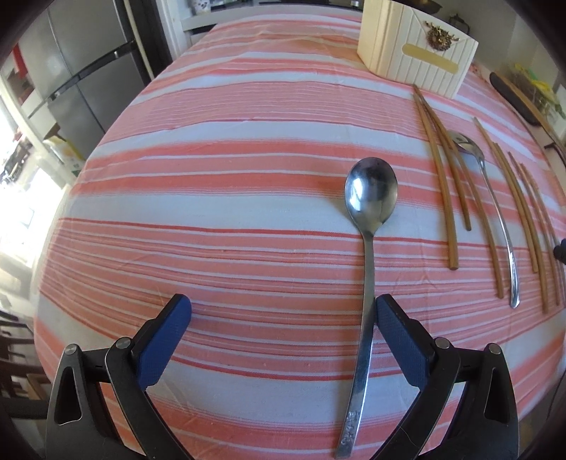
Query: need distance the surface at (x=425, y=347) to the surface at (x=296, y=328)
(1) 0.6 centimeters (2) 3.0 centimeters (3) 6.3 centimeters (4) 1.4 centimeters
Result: 3
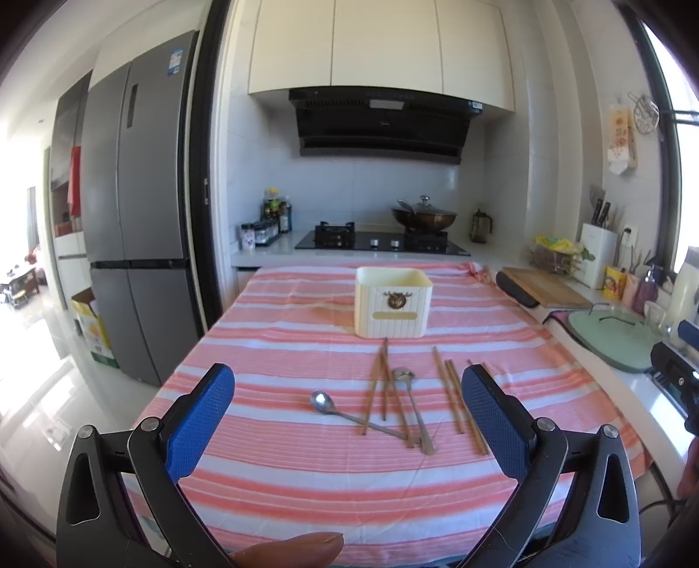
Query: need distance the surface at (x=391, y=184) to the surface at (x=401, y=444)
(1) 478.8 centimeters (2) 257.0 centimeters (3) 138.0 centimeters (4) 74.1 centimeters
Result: 3
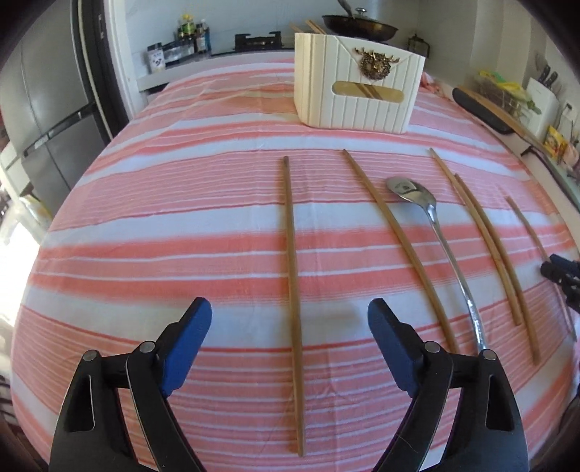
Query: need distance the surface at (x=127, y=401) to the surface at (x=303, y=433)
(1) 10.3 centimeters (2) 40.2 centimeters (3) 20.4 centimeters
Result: 1
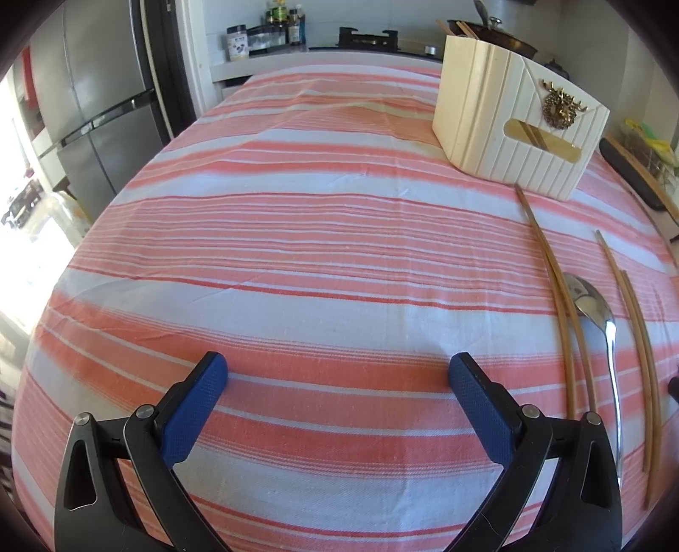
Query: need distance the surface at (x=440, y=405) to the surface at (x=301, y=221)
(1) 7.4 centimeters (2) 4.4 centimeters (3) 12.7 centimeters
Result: 3
